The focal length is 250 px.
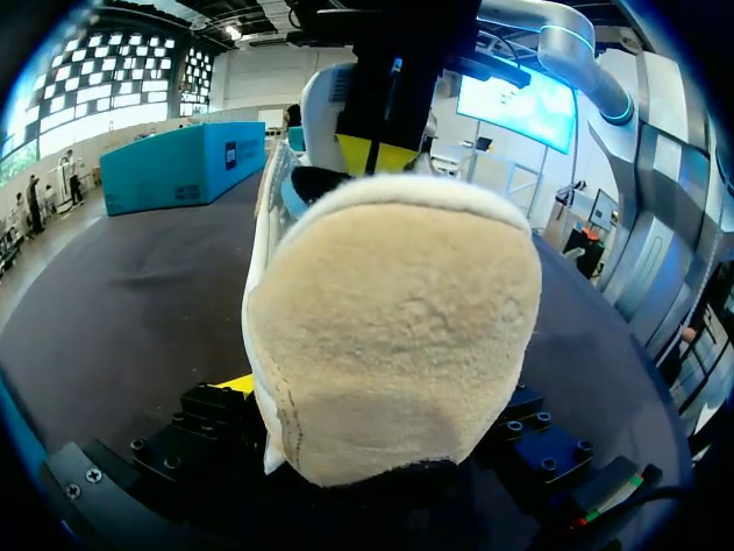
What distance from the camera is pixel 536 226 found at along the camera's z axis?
287.6cm

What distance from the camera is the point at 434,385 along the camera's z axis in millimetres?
45

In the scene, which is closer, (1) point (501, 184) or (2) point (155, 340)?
(2) point (155, 340)

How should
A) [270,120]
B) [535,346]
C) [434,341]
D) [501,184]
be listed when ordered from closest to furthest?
[434,341] < [535,346] < [501,184] < [270,120]

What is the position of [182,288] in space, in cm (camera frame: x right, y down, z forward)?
(-16.0, 1.0, 16.9)

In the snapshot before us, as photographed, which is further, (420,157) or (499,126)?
(499,126)

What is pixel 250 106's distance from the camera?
4049mm

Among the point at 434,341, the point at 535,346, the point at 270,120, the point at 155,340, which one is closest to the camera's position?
the point at 434,341

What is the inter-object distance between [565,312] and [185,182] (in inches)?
22.62

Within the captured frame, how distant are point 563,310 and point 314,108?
30.7cm

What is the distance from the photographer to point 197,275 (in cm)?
18.6

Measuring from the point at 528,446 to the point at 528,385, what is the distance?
0.375ft

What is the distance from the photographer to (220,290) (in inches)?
6.94

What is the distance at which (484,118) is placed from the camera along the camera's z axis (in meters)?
1.50

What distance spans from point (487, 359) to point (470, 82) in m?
2.21

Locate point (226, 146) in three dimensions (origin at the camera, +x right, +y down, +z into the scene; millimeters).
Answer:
(-262, -245, 361)

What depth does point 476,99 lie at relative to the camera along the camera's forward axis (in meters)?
1.45

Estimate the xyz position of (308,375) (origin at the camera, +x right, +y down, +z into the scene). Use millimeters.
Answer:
(-12, 20, 45)

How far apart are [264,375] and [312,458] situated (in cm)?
2.4

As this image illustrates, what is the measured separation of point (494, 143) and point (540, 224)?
1.43 metres

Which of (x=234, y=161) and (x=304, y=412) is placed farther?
(x=234, y=161)

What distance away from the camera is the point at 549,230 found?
7.843ft

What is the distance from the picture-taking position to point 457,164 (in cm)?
326.7
